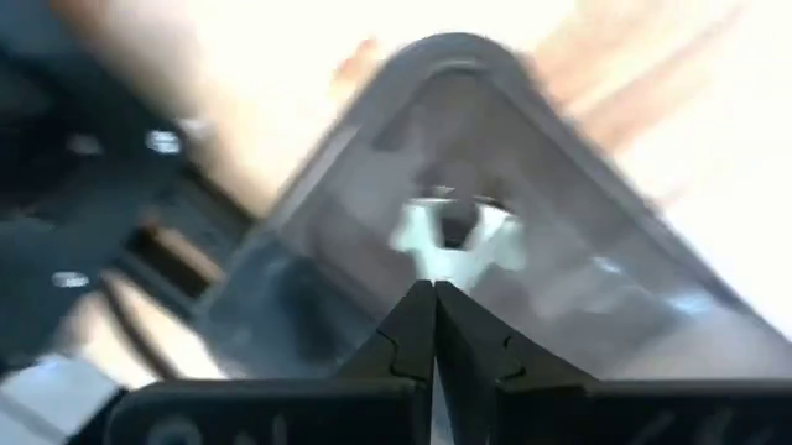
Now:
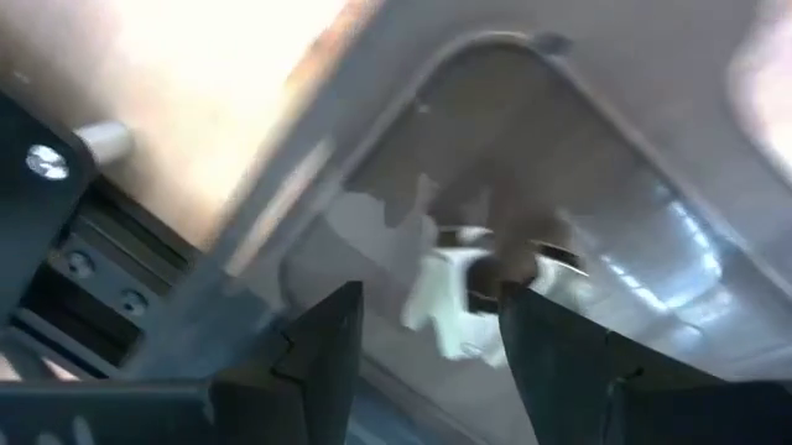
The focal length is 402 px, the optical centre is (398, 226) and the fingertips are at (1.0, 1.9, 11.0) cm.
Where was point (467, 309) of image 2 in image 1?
[437, 245]
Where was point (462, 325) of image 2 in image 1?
[436, 255]
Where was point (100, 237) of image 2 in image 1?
[187, 197]
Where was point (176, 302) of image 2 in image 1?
[239, 249]
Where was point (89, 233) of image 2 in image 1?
[180, 194]
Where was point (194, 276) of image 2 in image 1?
[251, 231]
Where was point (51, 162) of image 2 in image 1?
[163, 142]
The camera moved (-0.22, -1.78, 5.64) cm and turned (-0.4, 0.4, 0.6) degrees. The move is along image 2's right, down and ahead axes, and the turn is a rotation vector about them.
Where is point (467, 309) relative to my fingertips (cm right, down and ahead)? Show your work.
Same point in image 1: (437, 245)
Lens distortion: small
Corrected for the turn = (437, 245) rotated by (0.4, -0.4, -0.6) degrees = (434, 242)
Disparity in y = 242 − 309 = -67 px
Pixels from centre = 242 − 226 = 16 px
Depth = (focal length × move down − pixels from centre × move ahead) ÷ disparity = (402 × (-1.78) − 16 × 5.64) ÷ (-67) = (-715.56 − 90.24) ÷ (-67) = -805.8 ÷ (-67) = 12.0 cm
Right of the camera = (x − centre x) × depth ÷ focal length = (467 − 398) × 12.0 ÷ 402 = 2.1 cm
Down from the camera = (y − centre y) × depth ÷ focal length = (309 − 226) × 12.0 ÷ 402 = 2.5 cm
Offset = (right, down, depth) − fingertips = (2.1, 2.5, 12.0) − (1.0, 1.9, 11.0) = (1.1, 0.6, 1.0) cm
Is that point where the fingertips would close? maybe
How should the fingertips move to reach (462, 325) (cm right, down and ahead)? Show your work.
Same point in image 1: (436, 255)
Lens distortion: small
Corrected for the turn = (436, 255) rotated by (0.4, -0.4, -0.6) degrees = (433, 252)
Disparity in y = 252 − 325 = -73 px
Pixels from centre = 252 − 226 = 26 px
Depth = (focal length × move down − pixels from centre × move ahead) ÷ disparity = (402 × (-1.78) − 26 × 5.64) ÷ (-73) = (-715.56 − 146.64) ÷ (-73) = -862.2 ÷ (-73) = 11.8 cm
Right of the camera = (x − centre x) × depth ÷ focal length = (462 − 398) × 11.8 ÷ 402 = 1.9 cm
Down from the camera = (y − centre y) × depth ÷ focal length = (325 − 226) × 11.8 ÷ 402 = 2.9 cm
Offset = (right, down, depth) − fingertips = (1.9, 2.9, 11.8) − (1.0, 1.9, 11.0) = (0.9, 1.0, 0.8) cm
Is that point where the fingertips would close? maybe
